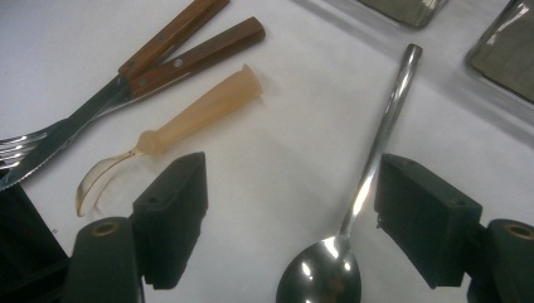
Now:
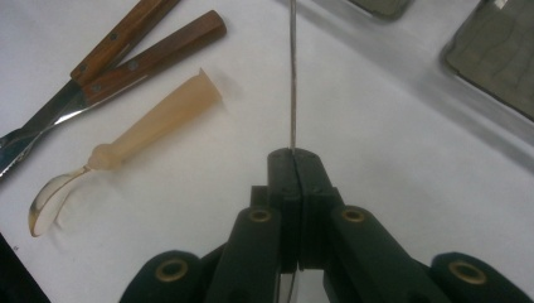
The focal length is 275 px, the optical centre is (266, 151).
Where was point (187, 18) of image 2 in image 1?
[227, 24]
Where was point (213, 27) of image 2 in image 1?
[253, 31]
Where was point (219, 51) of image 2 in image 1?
[257, 53]
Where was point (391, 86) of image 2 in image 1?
[420, 86]
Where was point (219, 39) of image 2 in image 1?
[258, 43]
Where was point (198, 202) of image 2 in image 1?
[237, 189]
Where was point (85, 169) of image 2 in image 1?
[130, 154]
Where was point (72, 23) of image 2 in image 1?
[119, 27]
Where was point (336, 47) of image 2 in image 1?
[367, 51]
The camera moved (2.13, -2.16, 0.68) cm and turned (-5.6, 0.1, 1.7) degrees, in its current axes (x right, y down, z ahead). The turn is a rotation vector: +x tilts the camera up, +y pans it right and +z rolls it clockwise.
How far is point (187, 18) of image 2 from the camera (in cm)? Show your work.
Same point in image 1: (227, 24)
Lens distortion: small
Corrected for the turn = (227, 24) rotated by (5.6, -0.1, -1.7) degrees = (220, -9)
Disparity in x = 220 - 187 = 33 px
Pixels from centre = 220 - 266 = -46 px
Depth = (focal length * move right - pixels from centre * move ahead) / disparity = (275 * 2.13 - (-46) * 0.68) / 33 = (585.75 - (-31.28)) / 33 = 617.03 / 33 = 18.7 cm
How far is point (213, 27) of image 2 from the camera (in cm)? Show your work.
Same point in image 1: (253, 31)
Lens distortion: small
Corrected for the turn = (253, 31) rotated by (5.6, -0.1, -1.7) degrees = (248, -2)
Disparity in x = 248 - 213 = 35 px
Pixels from centre = 248 - 266 = -18 px
Depth = (focal length * move right - pixels from centre * move ahead) / disparity = (275 * 2.13 - (-18) * 0.68) / 35 = (585.75 - (-12.24)) / 35 = 597.99 / 35 = 17.1 cm
